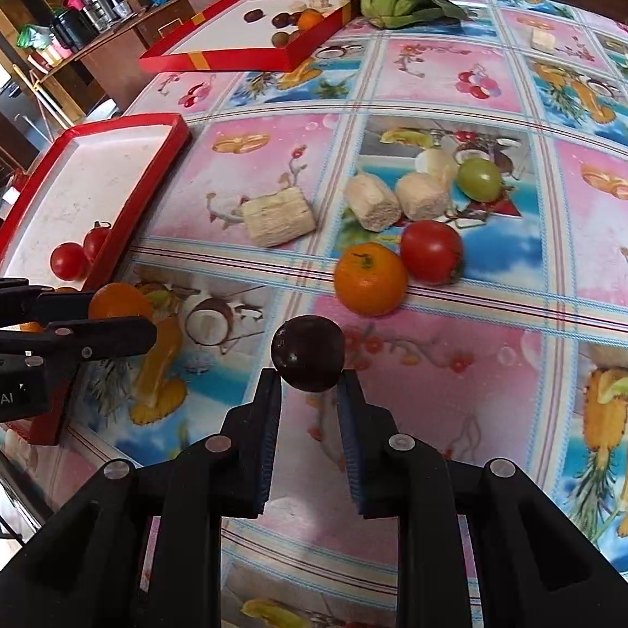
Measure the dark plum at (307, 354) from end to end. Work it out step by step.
True span ≈ 2.8 cm
Edges: (307, 315), (307, 392)
Span in the image = 392 - 315 = 77 px
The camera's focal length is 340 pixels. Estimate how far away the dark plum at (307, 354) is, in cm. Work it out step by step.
Distance from the camera = focal length * true span / span in the image = 340 * 2.8 / 77 = 12.4 cm
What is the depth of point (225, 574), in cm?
12.5
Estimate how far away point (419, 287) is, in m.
0.168
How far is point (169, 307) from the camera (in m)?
0.205
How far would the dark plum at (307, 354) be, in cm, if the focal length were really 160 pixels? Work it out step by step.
Distance from the camera = focal length * true span / span in the image = 160 * 2.8 / 77 = 5.8 cm
